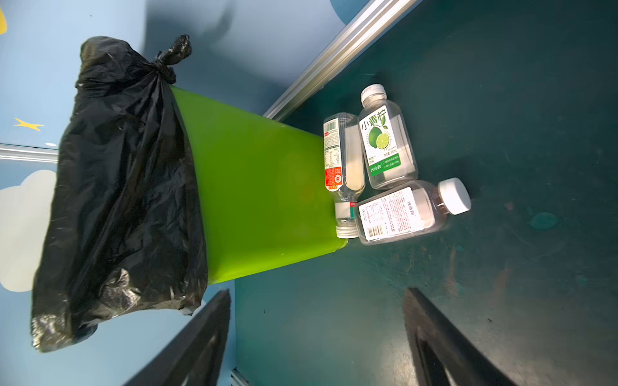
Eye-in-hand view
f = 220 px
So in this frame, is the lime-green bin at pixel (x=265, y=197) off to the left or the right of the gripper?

left

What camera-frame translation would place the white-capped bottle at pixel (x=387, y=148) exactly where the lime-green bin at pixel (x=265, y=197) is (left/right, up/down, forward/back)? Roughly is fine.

left: 0.18m; down: 0.07m; back: 0.00m

